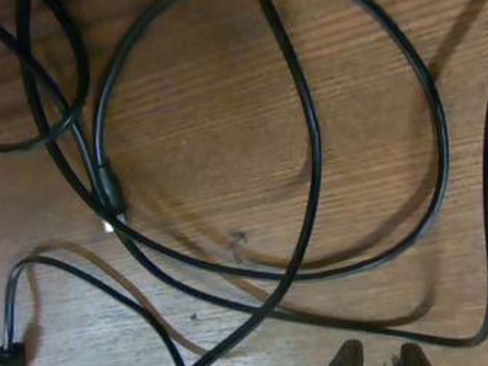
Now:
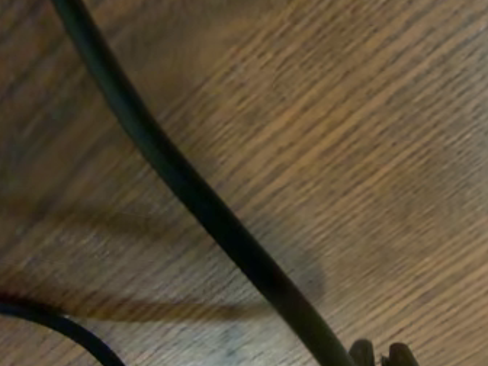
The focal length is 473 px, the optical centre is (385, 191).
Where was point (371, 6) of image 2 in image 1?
out of view
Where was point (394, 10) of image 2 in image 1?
out of view
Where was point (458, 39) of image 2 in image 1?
out of view
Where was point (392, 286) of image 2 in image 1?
out of view
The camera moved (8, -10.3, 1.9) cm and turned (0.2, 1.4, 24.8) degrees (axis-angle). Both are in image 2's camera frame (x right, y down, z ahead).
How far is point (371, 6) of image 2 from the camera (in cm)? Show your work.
Same point in image 1: out of view, so can't triangulate
Depth by eye ≈ 9.0 cm
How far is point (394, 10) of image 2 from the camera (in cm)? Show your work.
Same point in image 1: out of view, so can't triangulate
Depth by eye ≈ 9.1 cm
